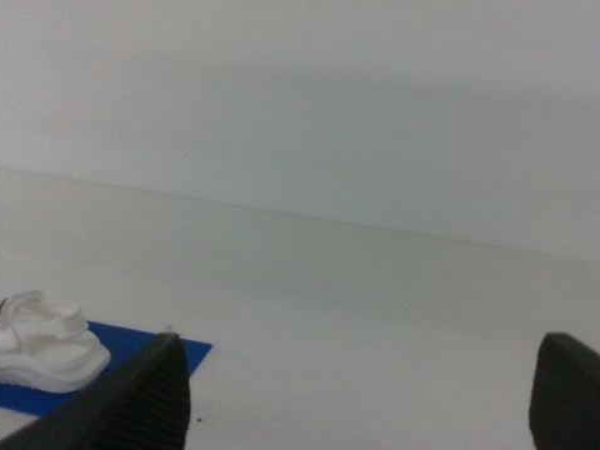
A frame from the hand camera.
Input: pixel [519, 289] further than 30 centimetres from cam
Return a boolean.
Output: True
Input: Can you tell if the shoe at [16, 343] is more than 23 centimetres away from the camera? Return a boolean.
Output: True
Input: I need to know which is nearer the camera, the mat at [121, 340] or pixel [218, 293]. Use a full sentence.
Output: For the mat at [121, 340] versus pixel [218, 293], closer to the camera is the mat at [121, 340].
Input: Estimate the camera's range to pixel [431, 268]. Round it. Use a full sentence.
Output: The depth of pixel [431, 268] is 58 centimetres.
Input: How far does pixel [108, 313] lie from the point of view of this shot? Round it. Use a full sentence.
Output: Relative to the camera, pixel [108, 313] sits at a depth of 47 centimetres.
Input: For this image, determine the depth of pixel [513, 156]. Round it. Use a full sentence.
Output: Looking through the camera, pixel [513, 156] is about 59 centimetres away.
